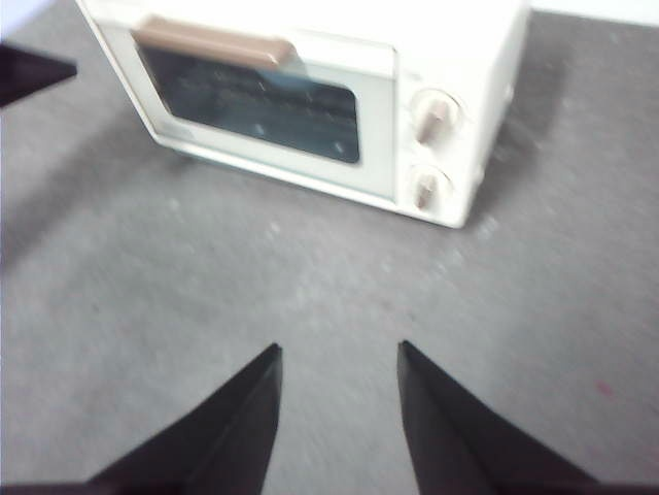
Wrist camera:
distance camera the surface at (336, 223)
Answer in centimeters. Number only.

48.5

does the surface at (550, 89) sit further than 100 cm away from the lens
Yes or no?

no

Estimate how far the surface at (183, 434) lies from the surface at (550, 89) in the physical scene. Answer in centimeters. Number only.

61.4

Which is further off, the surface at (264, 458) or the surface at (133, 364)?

surface at (133, 364)

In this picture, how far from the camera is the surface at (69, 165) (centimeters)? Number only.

57.1

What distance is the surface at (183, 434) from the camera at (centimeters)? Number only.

7.9

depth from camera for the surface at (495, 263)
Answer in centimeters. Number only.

44.1

